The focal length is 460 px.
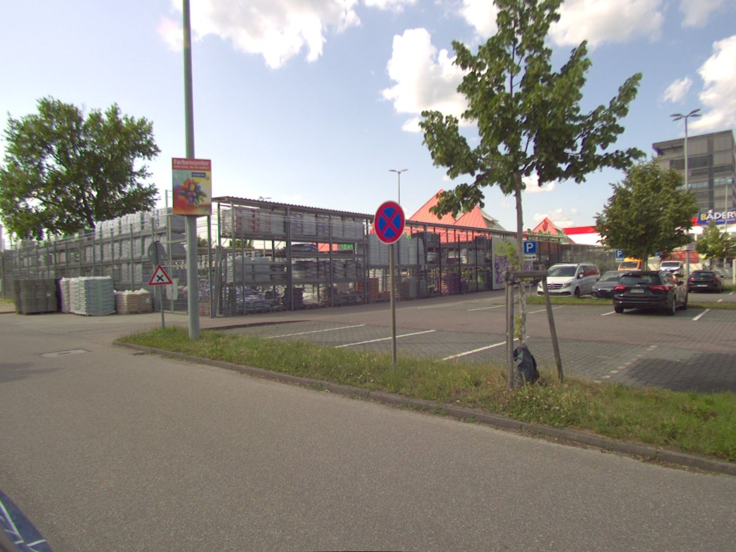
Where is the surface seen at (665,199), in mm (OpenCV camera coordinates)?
(11658, -2896, 18097)

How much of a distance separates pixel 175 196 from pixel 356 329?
5.91 metres

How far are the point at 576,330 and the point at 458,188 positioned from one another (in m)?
7.59

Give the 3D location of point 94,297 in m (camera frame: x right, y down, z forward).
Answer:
(-11.85, 0.91, 19.81)

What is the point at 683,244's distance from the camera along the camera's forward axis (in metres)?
18.0

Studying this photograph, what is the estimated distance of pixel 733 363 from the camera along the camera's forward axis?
7213 millimetres

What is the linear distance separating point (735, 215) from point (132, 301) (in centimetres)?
8848

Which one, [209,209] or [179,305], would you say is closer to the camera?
[209,209]

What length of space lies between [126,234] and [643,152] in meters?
24.9

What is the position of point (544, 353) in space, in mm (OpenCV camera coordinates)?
(3259, 1391, 8494)

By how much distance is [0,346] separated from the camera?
1121 centimetres

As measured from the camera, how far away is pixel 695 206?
1766cm

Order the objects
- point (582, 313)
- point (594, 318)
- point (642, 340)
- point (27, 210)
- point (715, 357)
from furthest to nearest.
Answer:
point (27, 210) → point (582, 313) → point (594, 318) → point (642, 340) → point (715, 357)

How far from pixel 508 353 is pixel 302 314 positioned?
1190 centimetres

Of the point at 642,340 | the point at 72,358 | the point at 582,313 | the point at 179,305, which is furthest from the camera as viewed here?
the point at 179,305

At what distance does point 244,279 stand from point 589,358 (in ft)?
45.8

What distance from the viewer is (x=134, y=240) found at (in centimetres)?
2204

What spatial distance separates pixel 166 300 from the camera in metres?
21.5

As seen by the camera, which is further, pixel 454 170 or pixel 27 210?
pixel 27 210

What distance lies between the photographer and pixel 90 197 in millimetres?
53110

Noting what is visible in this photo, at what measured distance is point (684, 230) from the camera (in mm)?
18230

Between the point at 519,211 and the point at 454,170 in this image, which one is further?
the point at 454,170

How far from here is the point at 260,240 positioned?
68.1 feet
